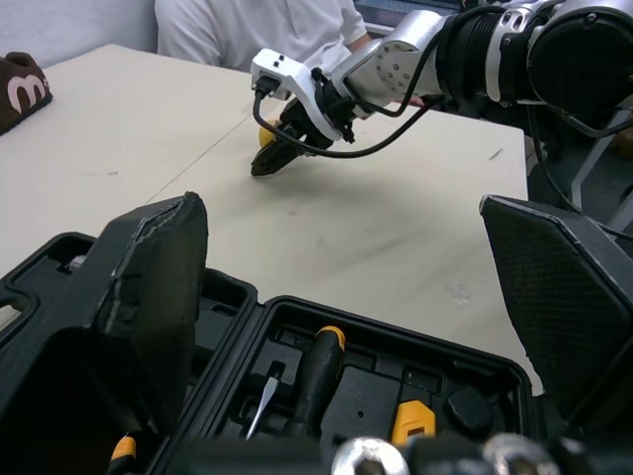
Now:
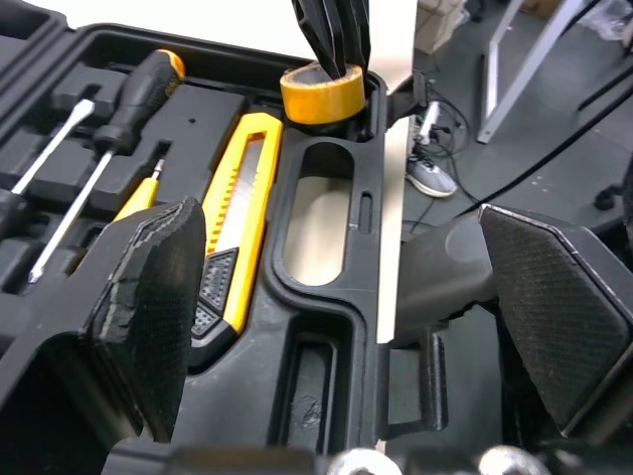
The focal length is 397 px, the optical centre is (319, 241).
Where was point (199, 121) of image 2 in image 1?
[366, 414]
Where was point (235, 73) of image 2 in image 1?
[389, 348]
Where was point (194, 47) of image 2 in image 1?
[355, 323]
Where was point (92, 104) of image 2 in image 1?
[276, 381]
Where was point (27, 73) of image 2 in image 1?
[232, 356]
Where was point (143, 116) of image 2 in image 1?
[320, 405]
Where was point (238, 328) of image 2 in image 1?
out of view
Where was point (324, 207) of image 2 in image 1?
out of view
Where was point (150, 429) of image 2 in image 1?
on the gripper
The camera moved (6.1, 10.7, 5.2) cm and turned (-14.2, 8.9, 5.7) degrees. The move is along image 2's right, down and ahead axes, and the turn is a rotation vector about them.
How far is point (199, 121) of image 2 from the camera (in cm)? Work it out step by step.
Match in image 1: (366, 414)
Lens distortion: small
Without the rotation = (366, 414) rotated by (14.2, -8.9, -5.7) degrees = (314, 303)
Shift in y = 303 − 121 = 182 px
Pixels from centre = 303 − 241 = 62 px
Depth = (focal length × move down − pixels from centre × move ahead) / shift = (397 × 10.7 − 62 × 5.2) / 182 = (4247.9 − 322.4) / 182 = 3925.5 / 182 = 21.6 cm
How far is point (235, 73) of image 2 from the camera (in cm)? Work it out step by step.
Match in image 1: (389, 348)
Lens distortion: small
Without the rotation = (389, 348) rotated by (14.2, -8.9, -5.7) degrees = (330, 242)
Shift in y = 242 − 73 = 169 px
Pixels from centre = 242 − 241 = 1 px
Depth = (focal length × move down − pixels from centre × move ahead) / shift = (397 × 10.7 − 1 × 5.2) / 169 = (4247.9 − 5.2) / 169 = 4242.7 / 169 = 25.1 cm
